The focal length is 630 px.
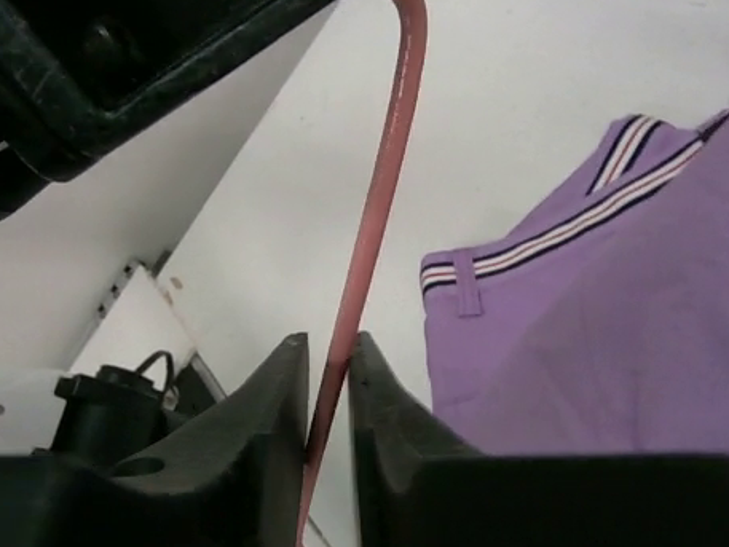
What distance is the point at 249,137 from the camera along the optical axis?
0.70 m

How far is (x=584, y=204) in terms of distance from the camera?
385 mm

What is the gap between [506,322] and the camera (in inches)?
15.27

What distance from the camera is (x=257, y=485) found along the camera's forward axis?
0.245 ft

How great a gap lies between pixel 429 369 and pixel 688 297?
0.520 feet

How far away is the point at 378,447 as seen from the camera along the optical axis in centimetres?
8.3

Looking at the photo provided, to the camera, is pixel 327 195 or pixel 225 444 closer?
pixel 225 444

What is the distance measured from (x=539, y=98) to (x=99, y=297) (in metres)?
0.58

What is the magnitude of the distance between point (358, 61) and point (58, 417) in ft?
1.37

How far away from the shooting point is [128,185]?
72.1cm

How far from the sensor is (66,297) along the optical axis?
0.75m

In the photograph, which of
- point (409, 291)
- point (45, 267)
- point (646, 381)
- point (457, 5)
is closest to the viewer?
point (646, 381)

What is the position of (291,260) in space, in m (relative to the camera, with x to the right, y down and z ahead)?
(-0.065, -0.012, 0.560)

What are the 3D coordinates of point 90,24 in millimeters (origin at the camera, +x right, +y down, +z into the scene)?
(-34, -31, 77)

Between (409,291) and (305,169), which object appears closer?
(409,291)

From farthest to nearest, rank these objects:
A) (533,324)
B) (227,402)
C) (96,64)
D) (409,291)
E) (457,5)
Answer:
(457,5)
(409,291)
(533,324)
(227,402)
(96,64)

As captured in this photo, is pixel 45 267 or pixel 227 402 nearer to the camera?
pixel 227 402

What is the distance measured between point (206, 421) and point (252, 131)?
0.71 m

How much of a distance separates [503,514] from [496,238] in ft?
1.32

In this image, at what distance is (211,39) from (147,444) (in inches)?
16.65

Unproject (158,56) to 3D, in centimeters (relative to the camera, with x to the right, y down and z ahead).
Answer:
(-2.6, -2.8, 7.9)

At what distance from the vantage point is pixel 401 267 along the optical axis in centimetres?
47.0

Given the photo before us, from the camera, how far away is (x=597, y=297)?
0.36 metres
